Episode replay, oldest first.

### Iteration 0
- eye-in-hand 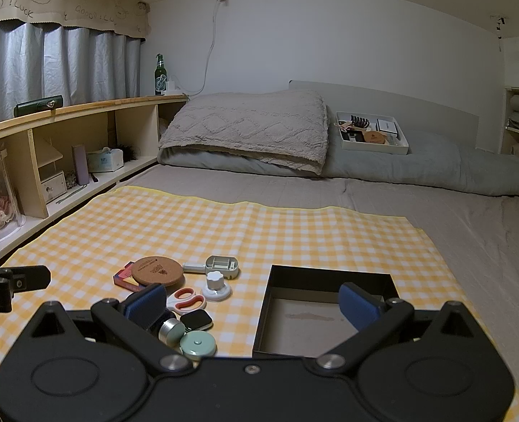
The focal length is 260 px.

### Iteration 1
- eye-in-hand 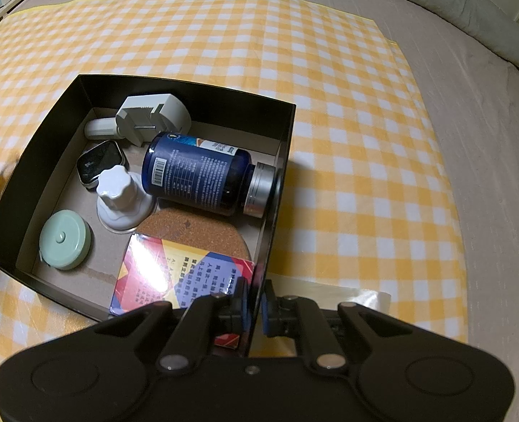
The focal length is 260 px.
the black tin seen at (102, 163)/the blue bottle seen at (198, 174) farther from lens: the black tin
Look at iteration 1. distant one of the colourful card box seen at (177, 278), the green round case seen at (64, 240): the green round case
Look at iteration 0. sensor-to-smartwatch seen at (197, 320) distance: 0.398 metres
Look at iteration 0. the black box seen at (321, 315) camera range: 0.443 metres
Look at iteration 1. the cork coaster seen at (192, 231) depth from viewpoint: 0.199 metres
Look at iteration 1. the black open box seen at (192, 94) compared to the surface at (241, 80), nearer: the black open box seen at (192, 94)
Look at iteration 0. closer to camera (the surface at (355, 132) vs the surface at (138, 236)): the surface at (138, 236)
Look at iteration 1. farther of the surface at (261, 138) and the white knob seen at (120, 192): the surface at (261, 138)
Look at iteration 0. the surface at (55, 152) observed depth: 0.743 metres
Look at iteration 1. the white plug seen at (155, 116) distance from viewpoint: 0.204 metres
